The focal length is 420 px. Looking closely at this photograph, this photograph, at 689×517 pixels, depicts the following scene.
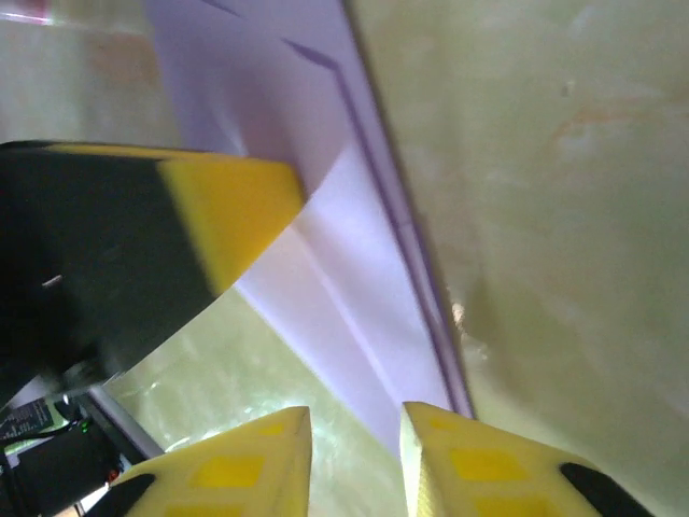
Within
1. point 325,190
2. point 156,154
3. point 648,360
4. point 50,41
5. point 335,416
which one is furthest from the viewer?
point 50,41

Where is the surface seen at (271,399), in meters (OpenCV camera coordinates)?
(-0.032, 0.058, 0.175)

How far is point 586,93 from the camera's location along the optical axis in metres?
0.07

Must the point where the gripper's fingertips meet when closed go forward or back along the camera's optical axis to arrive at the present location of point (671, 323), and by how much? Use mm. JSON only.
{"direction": "back", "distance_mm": 20}

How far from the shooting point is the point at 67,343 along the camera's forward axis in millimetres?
102

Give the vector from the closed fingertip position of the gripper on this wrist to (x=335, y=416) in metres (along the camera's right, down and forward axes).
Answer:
(-0.006, 0.019, 0.055)

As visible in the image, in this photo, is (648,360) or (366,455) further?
(366,455)

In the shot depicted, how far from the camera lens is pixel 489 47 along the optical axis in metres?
0.08

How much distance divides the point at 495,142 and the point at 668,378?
0.06 metres

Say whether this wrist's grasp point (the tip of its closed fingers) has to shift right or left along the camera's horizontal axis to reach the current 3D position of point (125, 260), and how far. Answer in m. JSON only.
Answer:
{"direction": "left", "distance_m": 0.054}

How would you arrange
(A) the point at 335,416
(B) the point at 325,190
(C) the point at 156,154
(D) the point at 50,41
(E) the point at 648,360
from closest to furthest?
(E) the point at 648,360 < (C) the point at 156,154 < (B) the point at 325,190 < (A) the point at 335,416 < (D) the point at 50,41

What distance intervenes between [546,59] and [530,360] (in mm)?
61

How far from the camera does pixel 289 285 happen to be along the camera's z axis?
0.15 m

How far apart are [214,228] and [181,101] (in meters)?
0.09

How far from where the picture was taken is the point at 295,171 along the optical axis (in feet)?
0.42

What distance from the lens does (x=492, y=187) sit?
8.9cm

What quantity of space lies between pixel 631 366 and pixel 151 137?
0.19 m

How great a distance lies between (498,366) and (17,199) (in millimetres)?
114

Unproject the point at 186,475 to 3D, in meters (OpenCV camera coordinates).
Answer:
(-0.025, 0.033, 0.064)

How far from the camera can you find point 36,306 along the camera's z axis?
0.10 metres

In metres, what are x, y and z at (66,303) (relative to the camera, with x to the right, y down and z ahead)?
(-0.067, 0.010, 0.098)

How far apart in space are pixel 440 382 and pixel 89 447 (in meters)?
0.39

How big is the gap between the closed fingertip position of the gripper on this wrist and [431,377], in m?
0.03

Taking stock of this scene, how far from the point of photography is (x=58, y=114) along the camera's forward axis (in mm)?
267

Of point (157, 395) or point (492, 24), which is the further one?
point (157, 395)

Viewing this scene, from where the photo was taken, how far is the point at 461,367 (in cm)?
10.6
